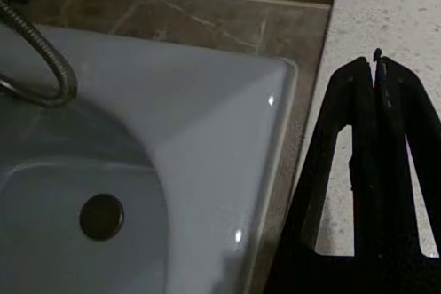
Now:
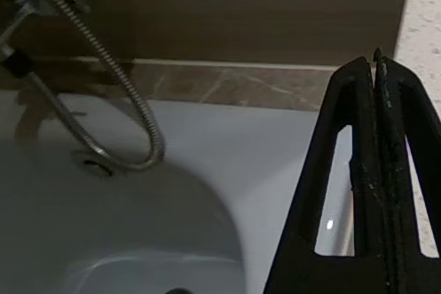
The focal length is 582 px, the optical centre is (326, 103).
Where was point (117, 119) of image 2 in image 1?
[21, 49]
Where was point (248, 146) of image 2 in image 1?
[168, 87]
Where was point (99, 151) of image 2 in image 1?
[4, 84]
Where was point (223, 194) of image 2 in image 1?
[142, 139]
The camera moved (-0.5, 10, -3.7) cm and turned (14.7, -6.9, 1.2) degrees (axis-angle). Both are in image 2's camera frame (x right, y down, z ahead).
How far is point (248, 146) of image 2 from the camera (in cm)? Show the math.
In image 1: (168, 87)
Lens distortion: small
Without the rotation = (168, 87) rotated by (-14.7, 6.9, -1.2) degrees = (240, 240)
Parallax in y = 240 - 146 = 94 px
Pixels from centre = 240 - 103 = 137 px
Depth = (focal length * move down - pixels from centre * move ahead) / parallax = (582 * 10 - 137 * (-3.7)) / 94 = (5820 - (-506.9)) / 94 = 6326.9 / 94 = 67.3 cm
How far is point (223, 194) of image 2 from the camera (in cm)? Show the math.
In image 1: (142, 139)
Lens distortion: small
Without the rotation = (142, 139) rotated by (-14.7, 6.9, -1.2) degrees = (212, 295)
Parallax in y = 295 - 194 = 101 px
Pixels from centre = 295 - 103 = 192 px
Depth = (focal length * move down - pixels from centre * move ahead) / parallax = (582 * 10 - 192 * (-3.7)) / 101 = (5820 - (-710.4)) / 101 = 6530.4 / 101 = 64.7 cm
